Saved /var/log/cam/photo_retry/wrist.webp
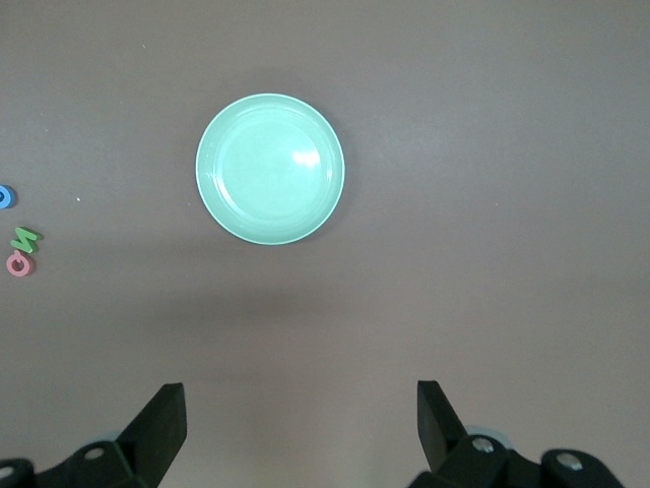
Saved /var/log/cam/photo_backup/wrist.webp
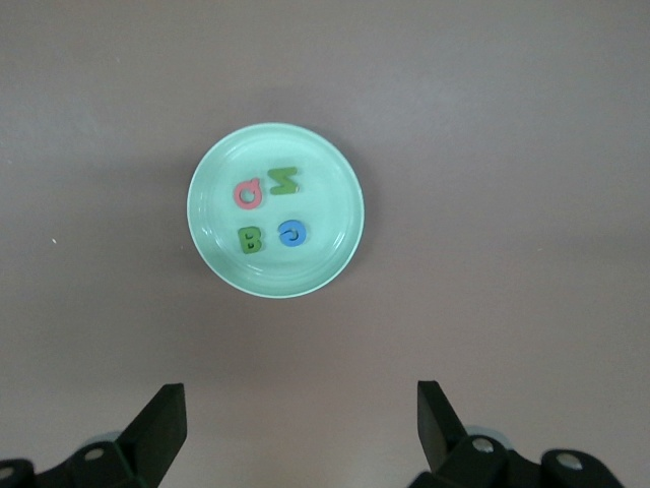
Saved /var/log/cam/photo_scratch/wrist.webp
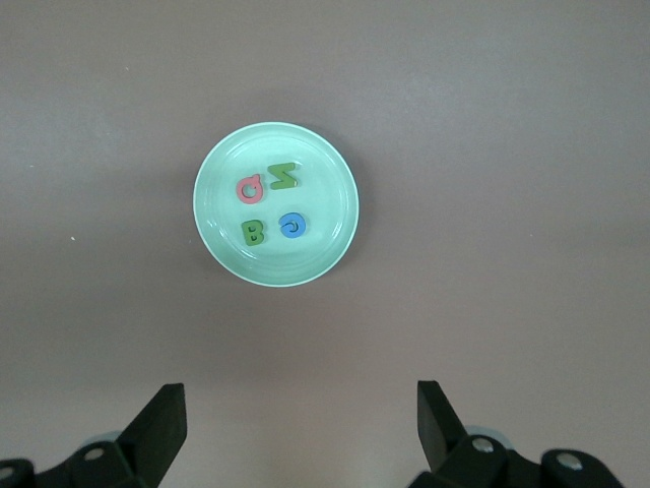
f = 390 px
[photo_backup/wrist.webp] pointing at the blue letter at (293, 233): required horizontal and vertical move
Just 2.7 cm to the left and 3.9 cm up.
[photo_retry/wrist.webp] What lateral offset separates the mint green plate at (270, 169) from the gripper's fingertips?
6.4 cm to the left, approximately.
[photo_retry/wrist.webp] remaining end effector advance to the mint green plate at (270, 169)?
About 39.4 cm.
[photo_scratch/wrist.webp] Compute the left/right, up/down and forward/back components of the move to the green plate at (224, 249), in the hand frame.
The green plate at (224, 249) is 11.6 cm to the left, 1.6 cm up and 33.5 cm forward.
